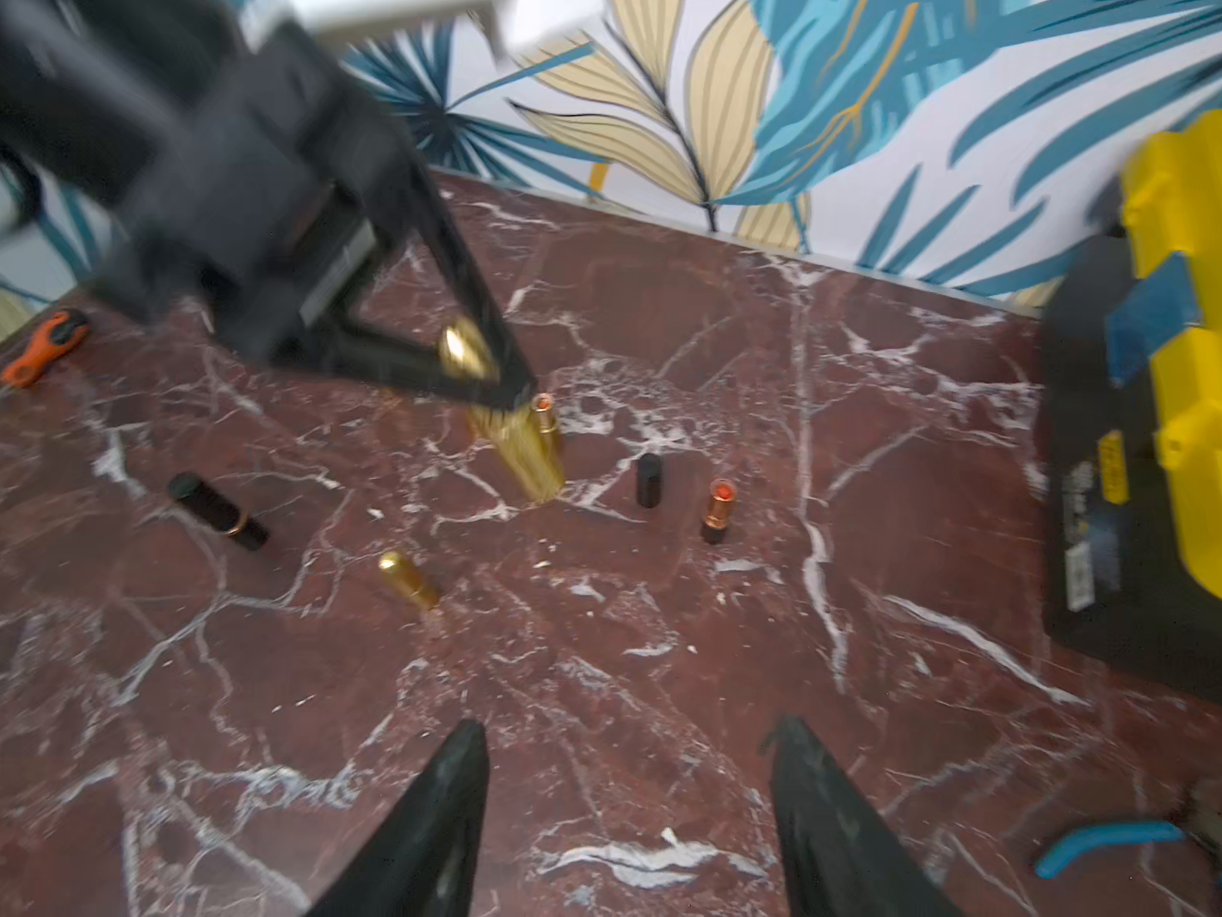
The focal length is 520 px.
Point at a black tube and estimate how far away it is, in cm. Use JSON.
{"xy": [220, 512], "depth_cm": 36.5}
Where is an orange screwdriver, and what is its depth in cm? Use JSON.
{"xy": [45, 349], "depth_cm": 49.7}
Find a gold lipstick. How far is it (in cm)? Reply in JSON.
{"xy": [527, 456], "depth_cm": 20.1}
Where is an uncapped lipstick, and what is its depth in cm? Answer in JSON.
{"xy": [719, 508], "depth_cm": 35.8}
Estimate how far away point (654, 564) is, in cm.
39.2
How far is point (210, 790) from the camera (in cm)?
32.2
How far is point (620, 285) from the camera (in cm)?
55.2
